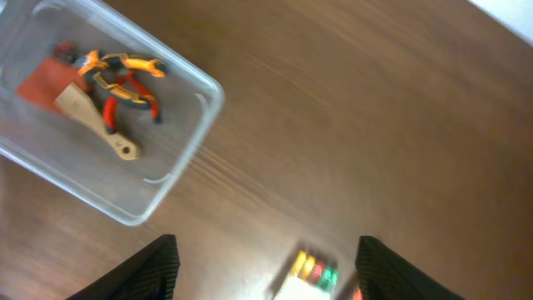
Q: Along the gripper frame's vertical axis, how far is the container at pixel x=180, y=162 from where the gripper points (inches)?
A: Shift 4.3 in down.
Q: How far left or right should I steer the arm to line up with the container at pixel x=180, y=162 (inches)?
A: 4.8 in left.
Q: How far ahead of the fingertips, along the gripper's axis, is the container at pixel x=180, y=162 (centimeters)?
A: Around 27.5 cm to go.
